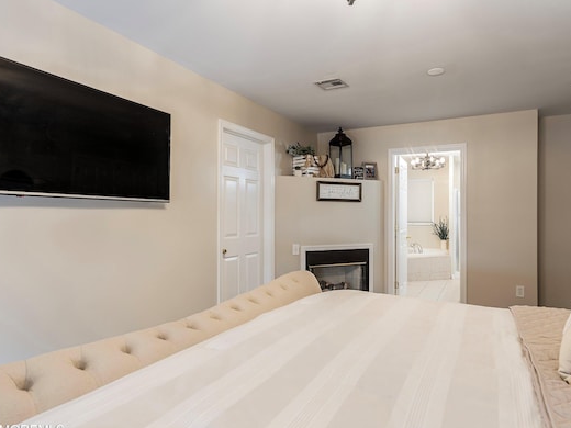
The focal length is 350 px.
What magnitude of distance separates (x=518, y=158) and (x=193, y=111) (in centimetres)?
333

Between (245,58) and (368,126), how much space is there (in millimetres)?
2242

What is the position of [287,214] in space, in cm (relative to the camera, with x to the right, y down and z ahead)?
(3, 1, 385)

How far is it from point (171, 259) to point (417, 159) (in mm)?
5376

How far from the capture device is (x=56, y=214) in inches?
77.3

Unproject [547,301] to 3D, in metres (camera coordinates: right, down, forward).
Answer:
(2.98, 0.99, 3.79)

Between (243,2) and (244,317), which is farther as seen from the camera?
(243,2)

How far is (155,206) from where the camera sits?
2.55 m

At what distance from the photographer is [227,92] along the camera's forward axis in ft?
10.5

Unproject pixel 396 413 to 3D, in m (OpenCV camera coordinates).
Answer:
(0.26, 0.46, 0.79)

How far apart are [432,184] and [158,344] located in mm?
7078

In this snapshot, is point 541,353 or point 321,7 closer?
point 541,353

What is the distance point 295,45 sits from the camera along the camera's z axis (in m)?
2.35

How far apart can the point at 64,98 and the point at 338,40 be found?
5.33 feet

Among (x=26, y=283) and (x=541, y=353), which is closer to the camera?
(x=541, y=353)

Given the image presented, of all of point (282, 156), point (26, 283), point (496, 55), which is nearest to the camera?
point (26, 283)

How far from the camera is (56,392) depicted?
85 cm

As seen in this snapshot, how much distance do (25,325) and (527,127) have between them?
4485mm

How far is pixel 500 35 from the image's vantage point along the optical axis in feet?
6.90

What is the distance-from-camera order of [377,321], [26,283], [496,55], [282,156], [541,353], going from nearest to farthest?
[541,353]
[377,321]
[26,283]
[496,55]
[282,156]

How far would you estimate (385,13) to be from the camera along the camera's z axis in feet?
6.36

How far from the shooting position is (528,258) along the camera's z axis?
11.7 ft

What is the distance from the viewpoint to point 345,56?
8.10 ft
